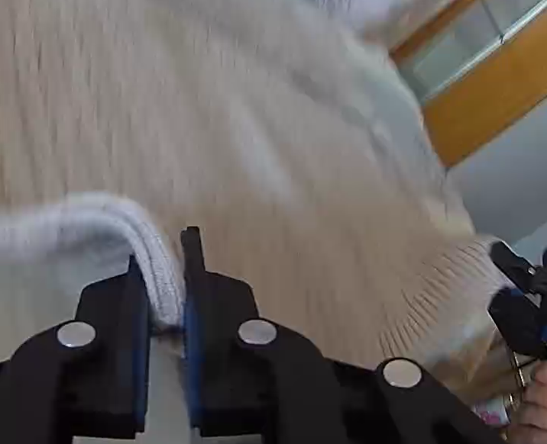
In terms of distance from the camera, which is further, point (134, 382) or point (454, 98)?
point (454, 98)

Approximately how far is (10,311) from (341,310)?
201mm

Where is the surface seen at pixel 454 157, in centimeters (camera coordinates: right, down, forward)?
(80.0, -24.3, 193.5)

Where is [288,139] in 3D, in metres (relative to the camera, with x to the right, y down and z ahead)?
(0.011, -0.059, 0.334)

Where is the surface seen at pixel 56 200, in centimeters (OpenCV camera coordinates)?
(-7.8, -0.6, 15.7)

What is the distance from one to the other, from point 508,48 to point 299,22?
5.580 feet

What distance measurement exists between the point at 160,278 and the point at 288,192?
199 mm

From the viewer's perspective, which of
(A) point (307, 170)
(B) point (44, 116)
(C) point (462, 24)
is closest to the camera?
(B) point (44, 116)

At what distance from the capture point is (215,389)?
7.6 cm

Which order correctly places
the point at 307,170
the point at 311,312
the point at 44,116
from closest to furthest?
the point at 44,116
the point at 311,312
the point at 307,170

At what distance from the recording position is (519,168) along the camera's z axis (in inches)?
86.19

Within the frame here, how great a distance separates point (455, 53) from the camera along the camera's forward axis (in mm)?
1913

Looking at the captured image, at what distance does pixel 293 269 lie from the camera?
26.4 cm

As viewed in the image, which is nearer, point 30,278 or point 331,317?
point 30,278

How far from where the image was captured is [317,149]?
1.216ft

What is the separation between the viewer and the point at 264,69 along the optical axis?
14.40 inches

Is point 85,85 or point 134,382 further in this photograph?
point 85,85

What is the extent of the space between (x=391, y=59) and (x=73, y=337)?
1.115m

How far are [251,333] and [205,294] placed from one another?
16 millimetres

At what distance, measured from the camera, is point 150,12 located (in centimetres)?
26.7

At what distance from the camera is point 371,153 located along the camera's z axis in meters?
0.488

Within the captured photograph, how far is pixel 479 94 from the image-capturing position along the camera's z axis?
1893mm
